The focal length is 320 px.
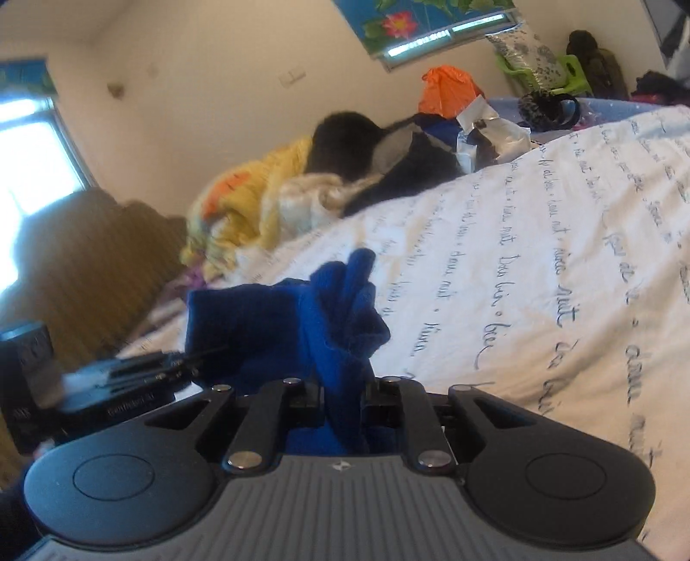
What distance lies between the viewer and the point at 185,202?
2190 mm

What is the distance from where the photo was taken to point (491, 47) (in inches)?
64.28

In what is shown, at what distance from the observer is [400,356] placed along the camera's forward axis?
0.974 ft

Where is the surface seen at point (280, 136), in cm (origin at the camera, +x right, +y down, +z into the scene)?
(-43.1, -107.2, 206.3)

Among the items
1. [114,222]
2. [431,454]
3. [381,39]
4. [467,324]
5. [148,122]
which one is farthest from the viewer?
[148,122]

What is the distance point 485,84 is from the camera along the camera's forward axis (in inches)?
70.31

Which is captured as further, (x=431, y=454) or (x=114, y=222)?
(x=114, y=222)

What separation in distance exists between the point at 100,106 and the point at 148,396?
8.996ft

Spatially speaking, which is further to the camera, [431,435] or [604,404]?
[604,404]

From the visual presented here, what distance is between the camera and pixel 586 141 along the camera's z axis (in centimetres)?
40.0

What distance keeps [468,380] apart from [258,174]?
3.269 ft

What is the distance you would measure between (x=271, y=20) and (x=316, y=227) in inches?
76.02

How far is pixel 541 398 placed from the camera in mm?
180

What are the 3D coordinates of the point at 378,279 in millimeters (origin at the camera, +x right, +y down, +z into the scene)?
(50, -13, 437)

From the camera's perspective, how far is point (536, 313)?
0.240 m

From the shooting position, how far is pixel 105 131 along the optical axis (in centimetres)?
166.4

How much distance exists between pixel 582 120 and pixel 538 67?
1.591 metres

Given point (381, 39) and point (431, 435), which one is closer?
point (431, 435)

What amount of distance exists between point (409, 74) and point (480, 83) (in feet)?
1.697

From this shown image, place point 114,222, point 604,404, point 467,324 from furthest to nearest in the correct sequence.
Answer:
1. point 114,222
2. point 467,324
3. point 604,404

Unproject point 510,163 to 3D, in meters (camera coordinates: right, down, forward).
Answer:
(0.319, -0.237, 0.519)

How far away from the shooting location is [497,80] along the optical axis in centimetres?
175.9

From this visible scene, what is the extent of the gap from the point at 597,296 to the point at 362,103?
2.150 meters
